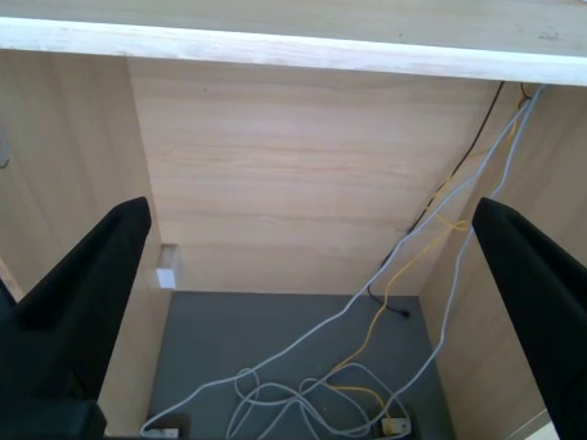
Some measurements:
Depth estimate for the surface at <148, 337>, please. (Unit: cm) 97.4
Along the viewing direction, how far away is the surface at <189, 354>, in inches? 43.6
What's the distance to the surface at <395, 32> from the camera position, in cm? 25.0
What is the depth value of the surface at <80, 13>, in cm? 23.3
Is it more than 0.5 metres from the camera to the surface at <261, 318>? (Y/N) Y
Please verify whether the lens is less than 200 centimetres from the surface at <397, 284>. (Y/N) Y
